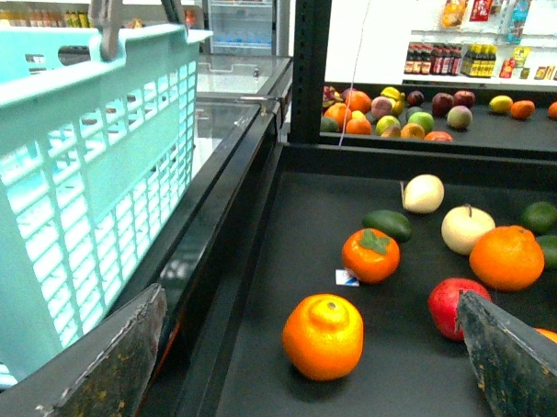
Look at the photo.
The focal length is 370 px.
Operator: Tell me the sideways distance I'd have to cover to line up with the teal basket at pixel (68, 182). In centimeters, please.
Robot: Left 13.0 cm
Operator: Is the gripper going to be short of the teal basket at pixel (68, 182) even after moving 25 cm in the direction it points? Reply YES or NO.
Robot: NO
